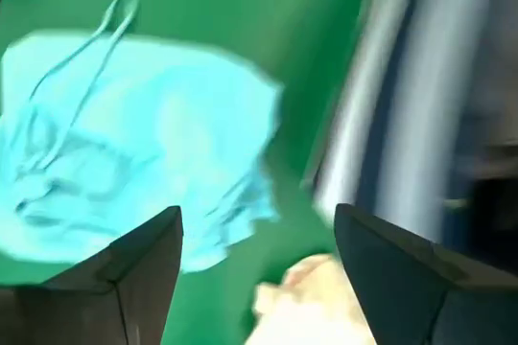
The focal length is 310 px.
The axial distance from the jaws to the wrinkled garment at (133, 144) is 20.4 cm.
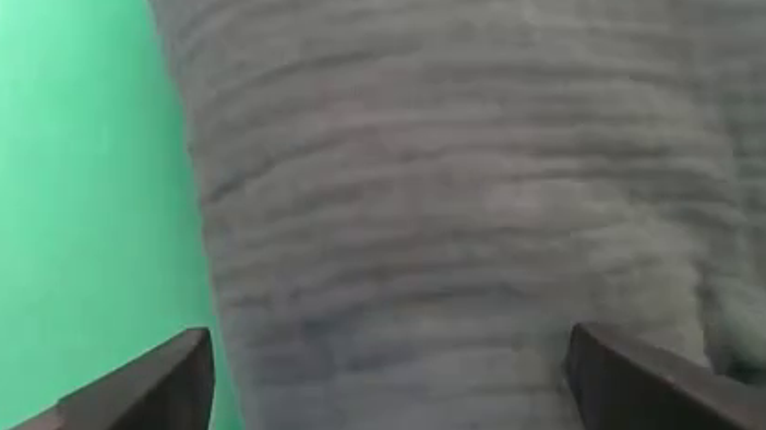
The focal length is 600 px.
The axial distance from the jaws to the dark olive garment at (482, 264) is 0.7 cm.
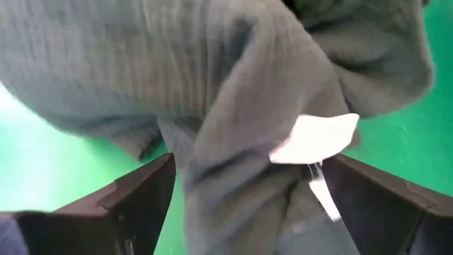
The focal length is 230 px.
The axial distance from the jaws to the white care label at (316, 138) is 1.8 cm.
